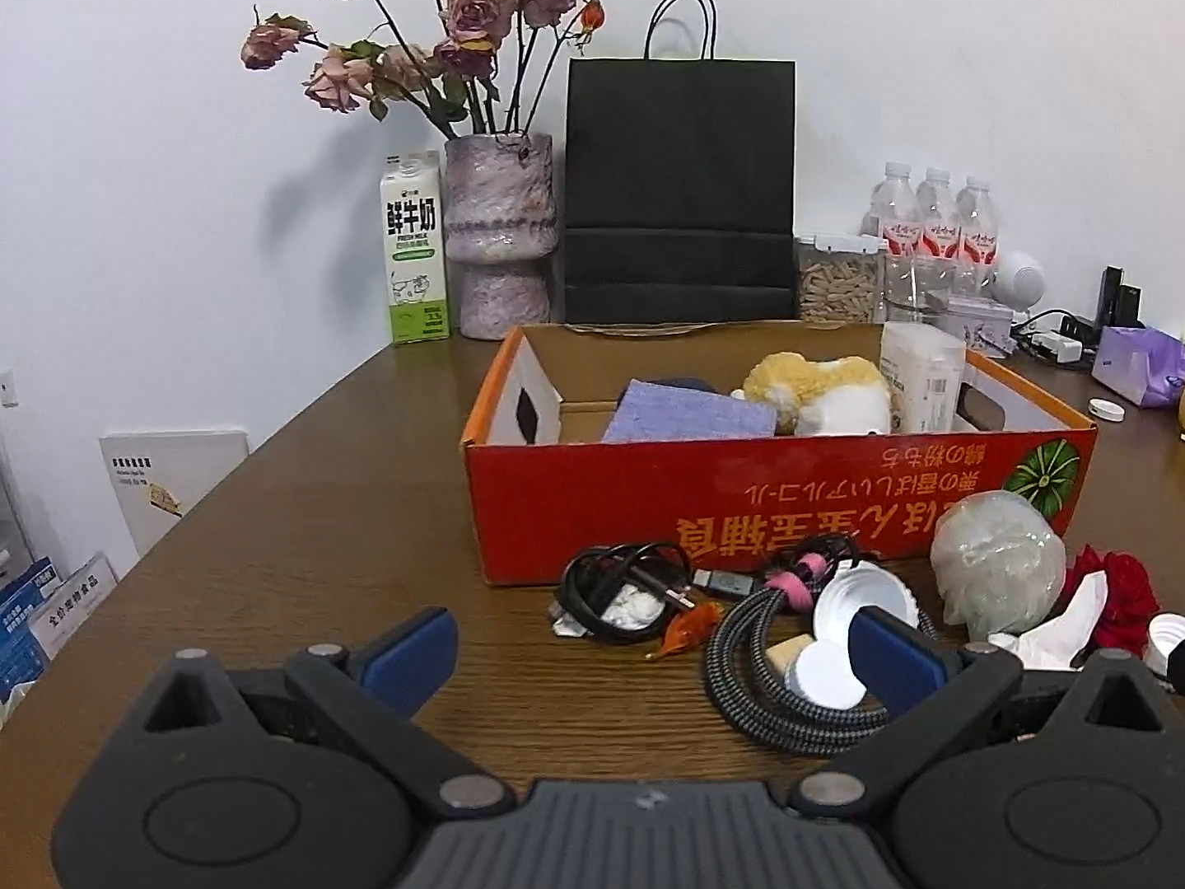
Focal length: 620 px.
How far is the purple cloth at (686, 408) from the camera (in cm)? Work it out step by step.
True span ~ 10.0 cm
Edge pixels: (615, 411), (769, 406)
Span in pixels = sqrt((769 - 615)**2 + (411 - 406)**2) = 154 px
Distance from the camera = focal length * true span / span in pixels = 620 * 10.0 / 154 = 40.3 cm
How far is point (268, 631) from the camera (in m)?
0.24
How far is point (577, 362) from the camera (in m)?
0.47
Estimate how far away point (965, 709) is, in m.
0.07
